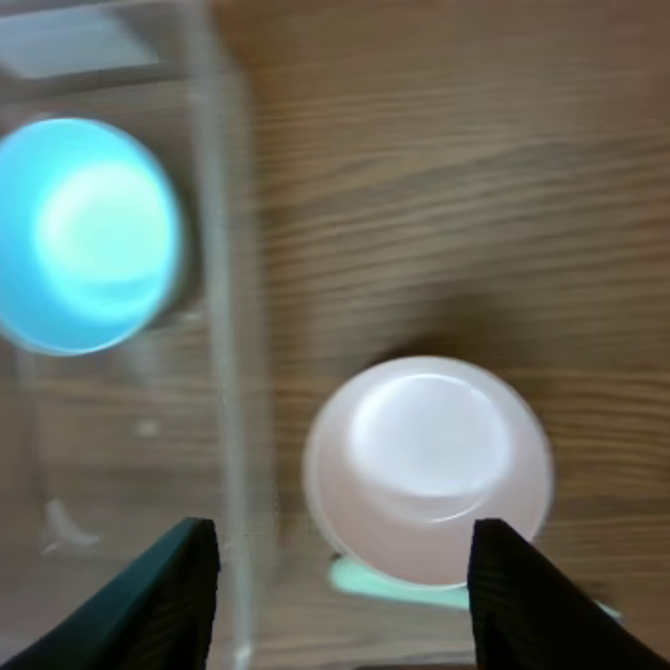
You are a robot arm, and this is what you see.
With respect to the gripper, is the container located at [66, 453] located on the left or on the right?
left

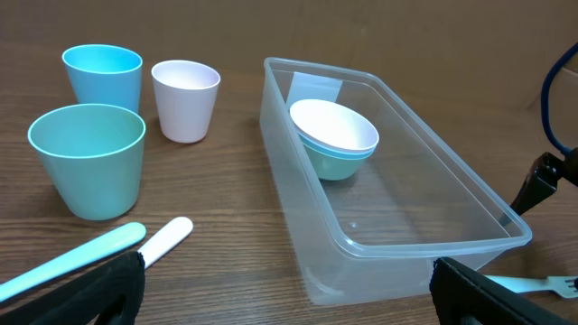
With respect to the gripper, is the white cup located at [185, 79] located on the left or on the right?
left

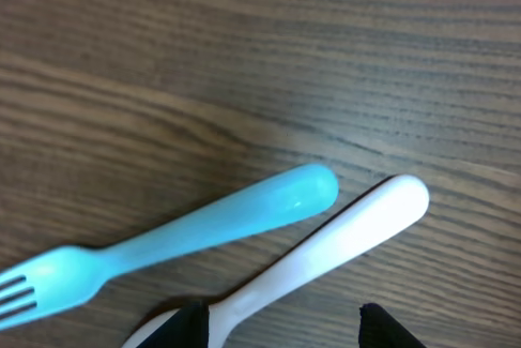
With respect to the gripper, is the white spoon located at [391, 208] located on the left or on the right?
right

